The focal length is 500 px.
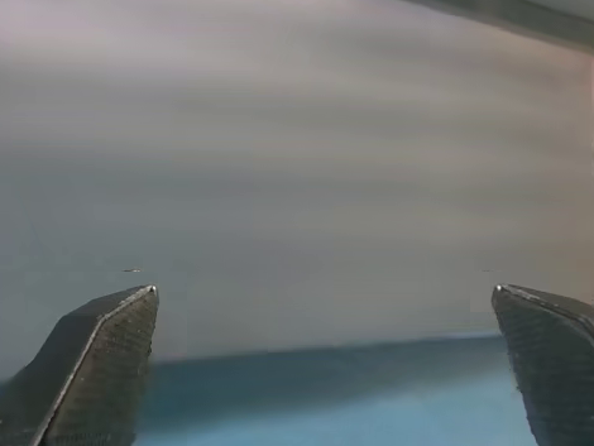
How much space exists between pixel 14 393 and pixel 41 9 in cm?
45.4

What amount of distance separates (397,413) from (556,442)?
1.256ft

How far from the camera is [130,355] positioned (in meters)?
0.088

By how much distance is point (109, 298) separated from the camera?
0.088 meters

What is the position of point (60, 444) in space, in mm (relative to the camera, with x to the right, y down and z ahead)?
(-30, 28, 60)

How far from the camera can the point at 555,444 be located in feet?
0.269

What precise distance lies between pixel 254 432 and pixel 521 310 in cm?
34.1

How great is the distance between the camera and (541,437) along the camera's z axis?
87 mm

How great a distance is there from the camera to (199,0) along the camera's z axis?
48.9 cm

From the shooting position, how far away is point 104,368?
74 mm

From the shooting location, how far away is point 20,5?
1.360ft

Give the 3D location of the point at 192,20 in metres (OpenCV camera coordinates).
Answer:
(-0.102, -0.197, 0.490)

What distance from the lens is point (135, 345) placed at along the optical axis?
91mm

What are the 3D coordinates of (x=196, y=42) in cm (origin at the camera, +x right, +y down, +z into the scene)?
(-9.9, -17.8, 49.5)

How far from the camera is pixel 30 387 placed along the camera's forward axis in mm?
64
